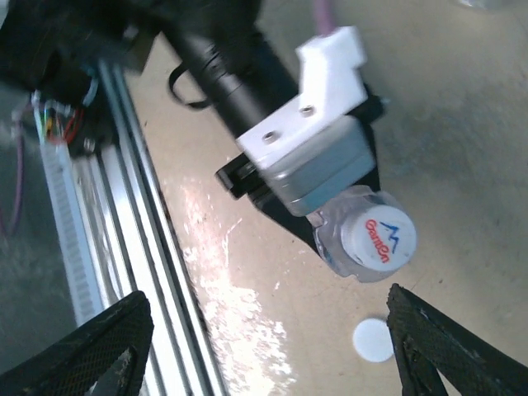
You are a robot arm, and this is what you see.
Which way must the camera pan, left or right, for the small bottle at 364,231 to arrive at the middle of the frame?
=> right
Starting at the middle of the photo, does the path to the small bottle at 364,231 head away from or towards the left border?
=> away from
